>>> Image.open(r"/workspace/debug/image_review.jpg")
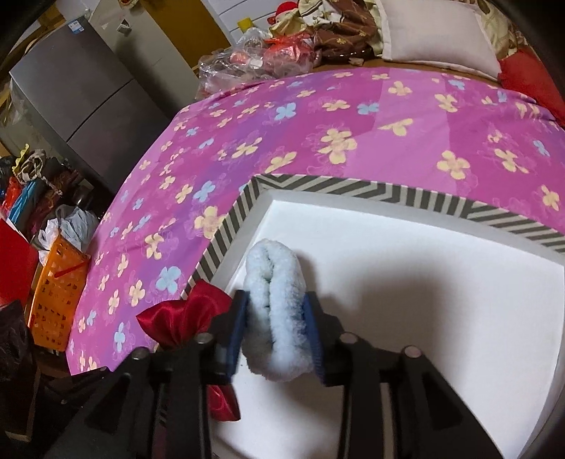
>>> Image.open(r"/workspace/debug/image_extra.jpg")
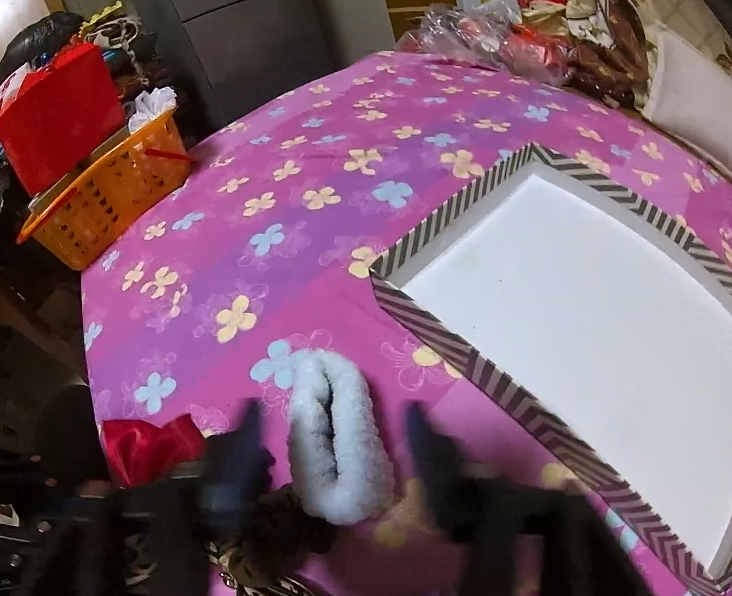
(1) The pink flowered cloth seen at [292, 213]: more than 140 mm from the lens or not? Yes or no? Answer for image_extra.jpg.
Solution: Yes
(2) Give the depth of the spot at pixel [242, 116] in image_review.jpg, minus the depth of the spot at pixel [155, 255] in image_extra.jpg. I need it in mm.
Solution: 65 mm
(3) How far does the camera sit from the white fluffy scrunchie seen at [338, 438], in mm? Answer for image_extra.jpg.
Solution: 129 mm
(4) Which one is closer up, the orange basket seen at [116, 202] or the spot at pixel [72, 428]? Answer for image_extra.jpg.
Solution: The spot at pixel [72, 428]
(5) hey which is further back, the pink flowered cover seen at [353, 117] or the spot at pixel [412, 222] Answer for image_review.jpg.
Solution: The pink flowered cover seen at [353, 117]
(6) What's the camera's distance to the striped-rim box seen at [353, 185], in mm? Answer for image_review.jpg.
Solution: 147 mm
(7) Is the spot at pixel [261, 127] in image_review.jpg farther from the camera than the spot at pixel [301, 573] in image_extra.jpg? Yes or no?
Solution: Yes
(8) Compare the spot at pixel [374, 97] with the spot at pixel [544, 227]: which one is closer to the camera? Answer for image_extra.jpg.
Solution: The spot at pixel [544, 227]
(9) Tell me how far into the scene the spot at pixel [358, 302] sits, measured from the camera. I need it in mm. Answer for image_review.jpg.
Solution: 134 mm
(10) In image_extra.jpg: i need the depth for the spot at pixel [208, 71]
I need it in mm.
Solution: 843 mm
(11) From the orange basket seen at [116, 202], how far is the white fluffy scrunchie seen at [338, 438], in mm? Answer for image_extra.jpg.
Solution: 470 mm
